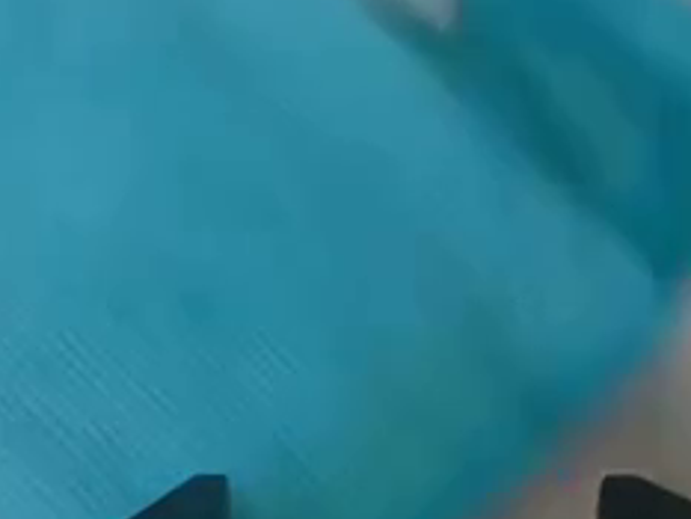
From the camera's point of view, is the spot at pixel (384, 93) more than 3.9 inches away? -> yes
How far is the spot at pixel (588, 389) away from the spot at pixel (440, 478)? -> about 0.8 inches
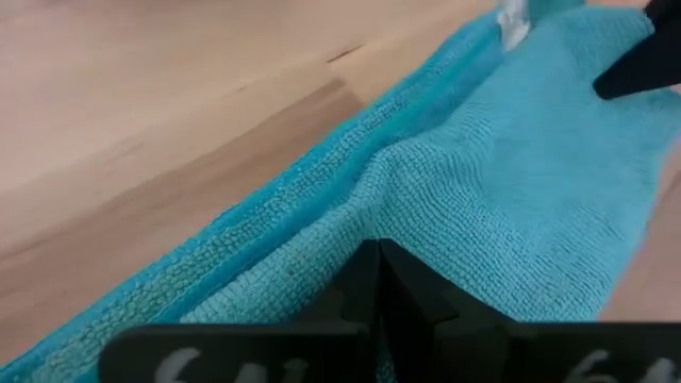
From the camera's point of view, is the spot at pixel (228, 247) more than 2 inches away? -> yes
How far is the spot at pixel (228, 247) away from the spot at pixel (641, 205)? -> about 6.2 inches
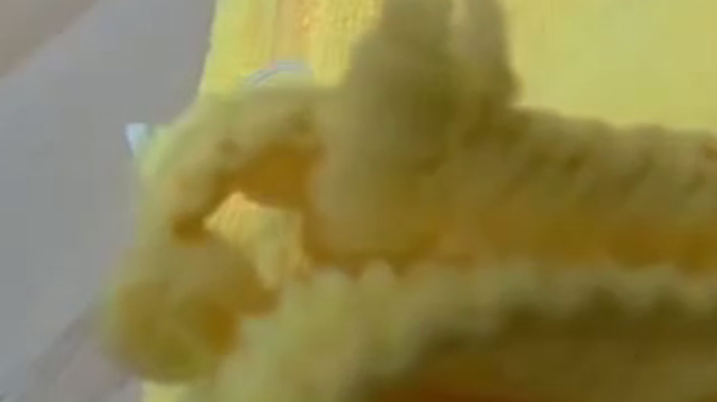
From the camera's point of view, is the spot at pixel (307, 65) more than 8 inches away? -> no
How far is the spot at pixel (307, 65) away from the spot at pixel (139, 54)? -> about 1.4 inches
